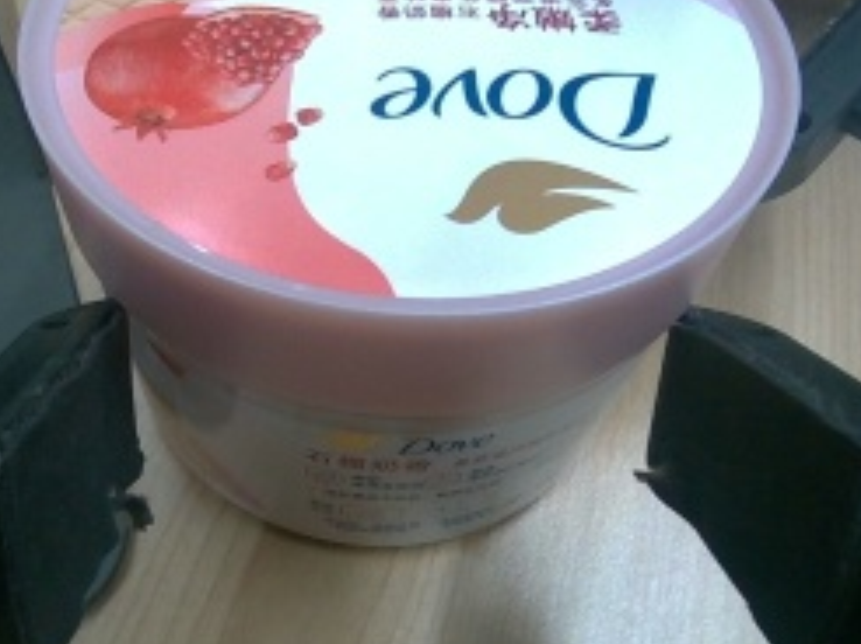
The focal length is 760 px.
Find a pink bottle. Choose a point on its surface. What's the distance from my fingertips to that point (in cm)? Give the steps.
Where the fingertips would meet: at (390, 376), depth ≈ 11.4 cm
Pink bottle: at (414, 124), depth ≈ 7.7 cm
Ahead = object depth - fingertip depth = 7.7 - 11.4 = -3.7 cm
Right of the fingertips ≈ -0.1 cm
Down from the fingertips ≈ -2.8 cm
Total distance = √(ahead² + right² + down²) = √((-3.7)² + (-0.1)² + (-2.8)²) = 4.6 cm
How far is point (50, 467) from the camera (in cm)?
7.3
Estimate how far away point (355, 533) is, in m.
0.112
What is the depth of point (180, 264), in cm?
6.9
